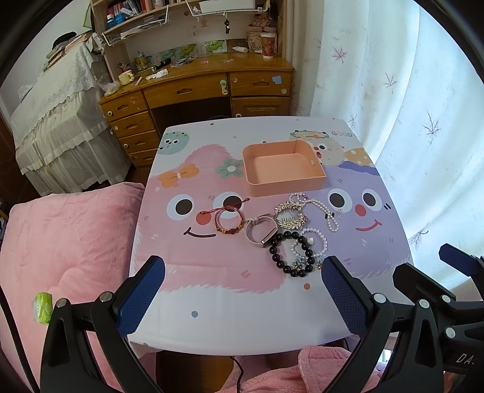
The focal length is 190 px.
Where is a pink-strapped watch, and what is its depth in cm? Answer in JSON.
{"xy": [251, 223], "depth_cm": 37.7}
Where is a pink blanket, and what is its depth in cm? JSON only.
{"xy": [93, 243], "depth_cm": 51.1}
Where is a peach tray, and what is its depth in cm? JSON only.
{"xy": [288, 167], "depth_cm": 45.9}
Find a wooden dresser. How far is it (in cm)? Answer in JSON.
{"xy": [256, 85], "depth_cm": 84.7}
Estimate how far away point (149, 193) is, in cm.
44.5
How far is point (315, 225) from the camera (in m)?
0.374
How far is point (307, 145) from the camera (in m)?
0.440
